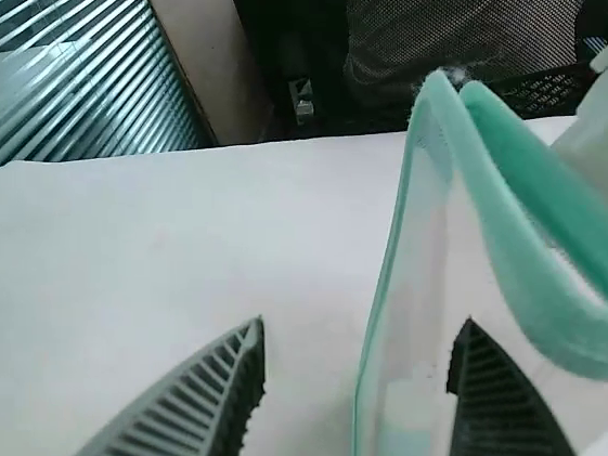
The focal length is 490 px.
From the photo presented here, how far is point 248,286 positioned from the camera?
37.1 centimetres

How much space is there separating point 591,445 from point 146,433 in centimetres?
26.5

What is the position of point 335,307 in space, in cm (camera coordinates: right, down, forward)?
(2.2, 5.6, 34.9)

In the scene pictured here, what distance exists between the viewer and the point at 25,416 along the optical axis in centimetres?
30.6

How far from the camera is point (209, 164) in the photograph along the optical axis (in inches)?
18.67

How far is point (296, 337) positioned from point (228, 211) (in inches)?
5.65

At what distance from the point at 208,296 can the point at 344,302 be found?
101 mm

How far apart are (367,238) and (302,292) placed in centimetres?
6.9

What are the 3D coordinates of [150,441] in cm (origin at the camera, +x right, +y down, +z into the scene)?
(-2.7, 3.8, 8.7)

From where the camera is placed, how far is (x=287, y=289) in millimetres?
365

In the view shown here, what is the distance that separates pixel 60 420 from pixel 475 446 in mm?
294

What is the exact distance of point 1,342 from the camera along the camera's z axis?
0.343 m

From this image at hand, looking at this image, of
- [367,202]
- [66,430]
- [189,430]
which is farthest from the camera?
[367,202]

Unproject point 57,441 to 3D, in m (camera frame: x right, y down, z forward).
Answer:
(-0.150, 0.130, 0.293)

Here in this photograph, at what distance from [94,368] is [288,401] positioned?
0.135 meters

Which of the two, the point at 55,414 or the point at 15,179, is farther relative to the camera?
the point at 15,179

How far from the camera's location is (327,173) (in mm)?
446

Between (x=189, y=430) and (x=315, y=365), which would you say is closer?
(x=189, y=430)

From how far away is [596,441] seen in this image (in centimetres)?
26.7

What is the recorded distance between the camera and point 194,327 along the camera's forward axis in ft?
1.137

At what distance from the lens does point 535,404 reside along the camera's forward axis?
9.4cm

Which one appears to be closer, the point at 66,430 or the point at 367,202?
the point at 66,430

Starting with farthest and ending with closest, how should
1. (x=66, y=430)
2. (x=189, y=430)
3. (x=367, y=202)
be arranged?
1. (x=367, y=202)
2. (x=66, y=430)
3. (x=189, y=430)
